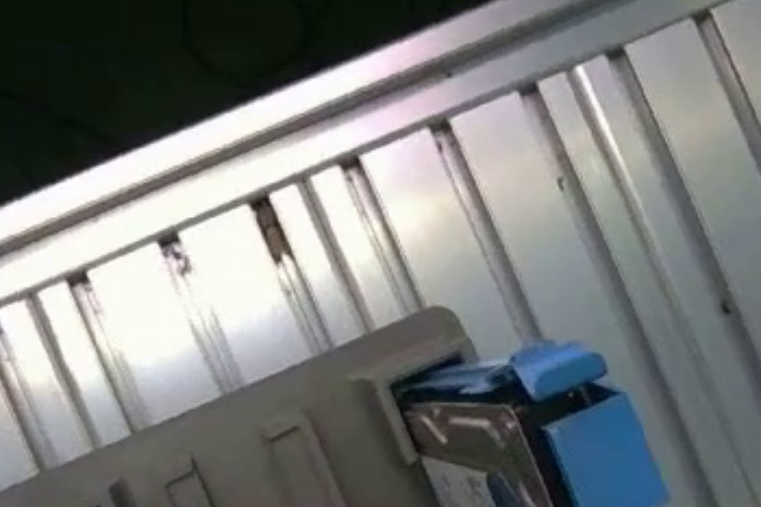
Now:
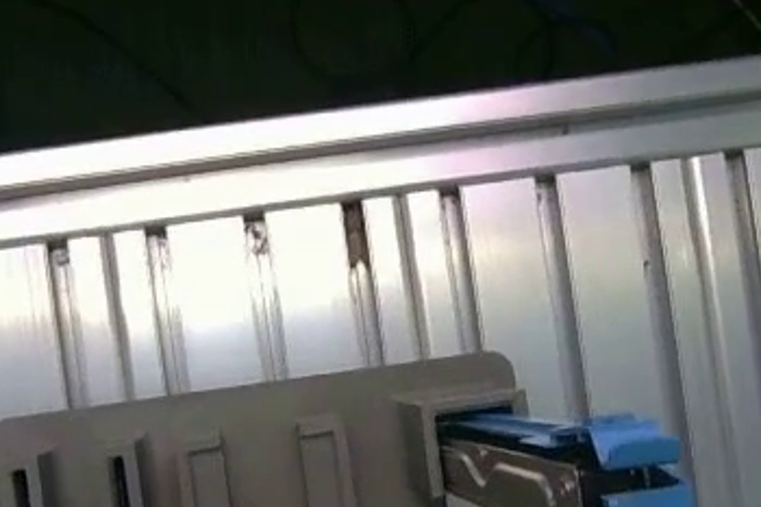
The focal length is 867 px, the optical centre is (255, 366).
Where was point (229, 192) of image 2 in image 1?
[141, 221]
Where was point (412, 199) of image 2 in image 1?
[316, 180]
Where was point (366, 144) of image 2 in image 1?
[258, 139]
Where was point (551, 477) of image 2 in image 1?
[494, 420]
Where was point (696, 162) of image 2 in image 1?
[581, 70]
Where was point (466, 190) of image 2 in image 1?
[366, 158]
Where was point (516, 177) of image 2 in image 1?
[410, 132]
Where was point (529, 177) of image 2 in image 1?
[423, 128]
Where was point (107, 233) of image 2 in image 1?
[31, 294]
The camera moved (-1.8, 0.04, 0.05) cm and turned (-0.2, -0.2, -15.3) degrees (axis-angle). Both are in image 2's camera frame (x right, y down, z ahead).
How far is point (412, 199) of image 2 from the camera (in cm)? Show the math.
In image 1: (316, 180)
Lens distortion: small
Without the rotation = (316, 180) rotated by (0.2, 0.2, 15.3) degrees = (366, 200)
Parallax in x = 366 - 412 = -46 px
Pixels from centre = 366 - 255 = 111 px
Depth = (focal length · move right - pixels from centre · move ahead) / parallax = (867 · (-1.8) - 111 · 0.05) / (-46) = (-1560.6 - 5.55) / (-46) = -1566.15 / (-46) = 34.0 cm
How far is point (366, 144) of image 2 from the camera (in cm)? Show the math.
In image 1: (258, 139)
Lens distortion: small
Without the rotation = (258, 139) rotated by (0.2, 0.2, 15.3) degrees = (321, 145)
Parallax in x = 321 - 366 = -45 px
Pixels from centre = 321 - 255 = 66 px
Depth = (focal length · move right - pixels from centre · move ahead) / parallax = (867 · (-1.8) - 66 · 0.05) / (-45) = (-1560.6 - 3.3) / (-45) = -1563.9 / (-45) = 34.8 cm
